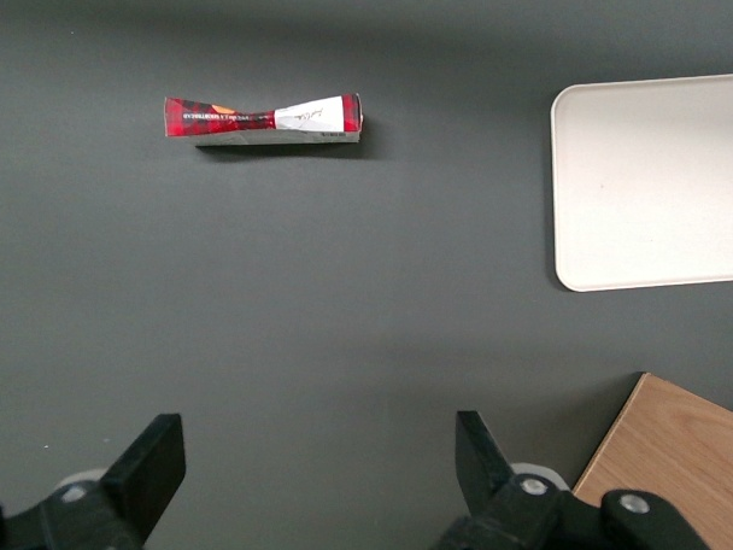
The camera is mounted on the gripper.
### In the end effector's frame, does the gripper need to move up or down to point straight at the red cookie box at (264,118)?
Up

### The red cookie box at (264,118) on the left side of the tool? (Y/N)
Y

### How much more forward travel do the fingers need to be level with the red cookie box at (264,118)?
Approx. 35.9 cm

